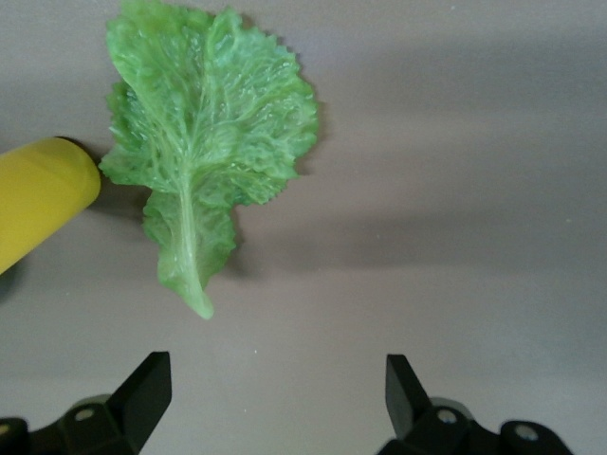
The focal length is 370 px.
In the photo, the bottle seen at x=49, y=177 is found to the left of the gripper.
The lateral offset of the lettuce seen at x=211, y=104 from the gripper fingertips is 38 mm to the left.
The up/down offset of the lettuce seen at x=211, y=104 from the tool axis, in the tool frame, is 121 mm up.
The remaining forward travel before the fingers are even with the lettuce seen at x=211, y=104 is 43 mm.
